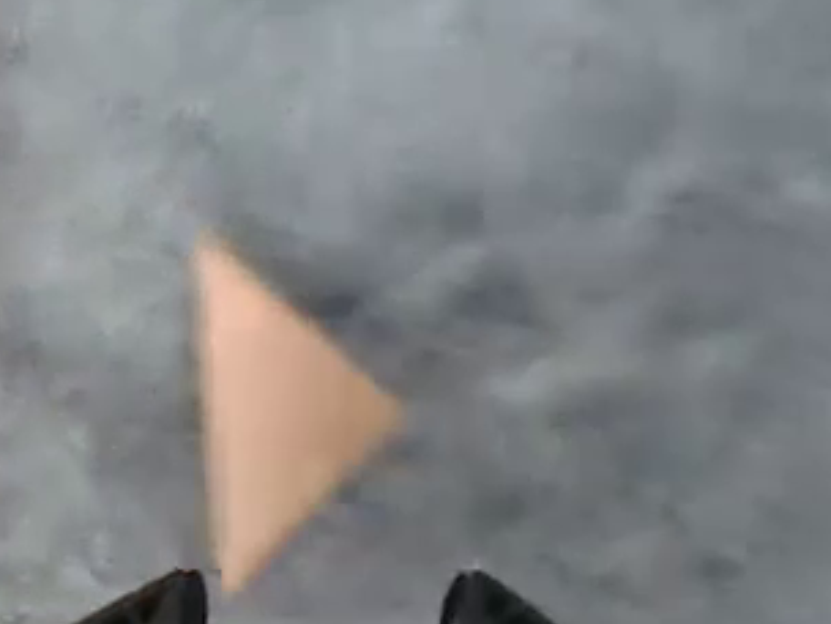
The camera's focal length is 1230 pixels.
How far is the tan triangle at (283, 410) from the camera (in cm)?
15.9
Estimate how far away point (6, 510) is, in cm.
16.5
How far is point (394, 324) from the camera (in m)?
0.17
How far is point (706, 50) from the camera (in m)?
0.17
